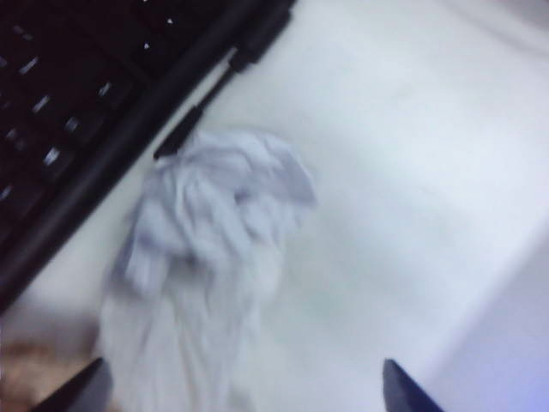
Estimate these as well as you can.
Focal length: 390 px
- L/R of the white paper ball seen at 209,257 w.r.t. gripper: Left.
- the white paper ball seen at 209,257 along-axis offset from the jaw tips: 3.9 in.
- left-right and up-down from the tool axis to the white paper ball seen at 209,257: Left 1.1 in / down 1.6 in.
